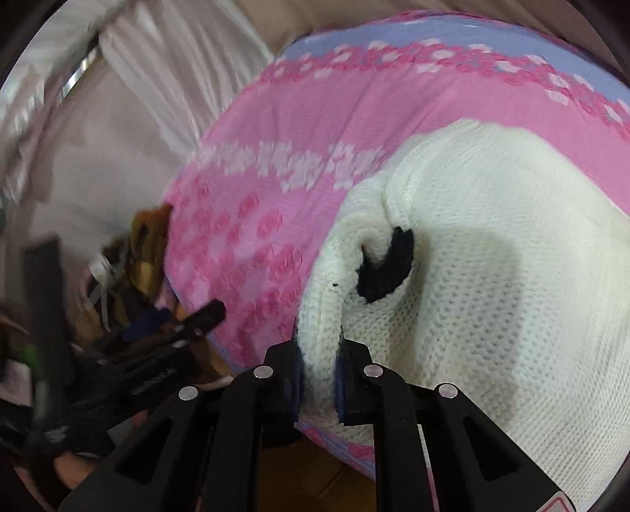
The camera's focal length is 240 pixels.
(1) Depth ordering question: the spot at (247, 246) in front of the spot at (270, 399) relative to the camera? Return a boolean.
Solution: false
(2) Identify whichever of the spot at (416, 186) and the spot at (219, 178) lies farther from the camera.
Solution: the spot at (219, 178)
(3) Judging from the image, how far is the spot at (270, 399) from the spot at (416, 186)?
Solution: 15.0 cm
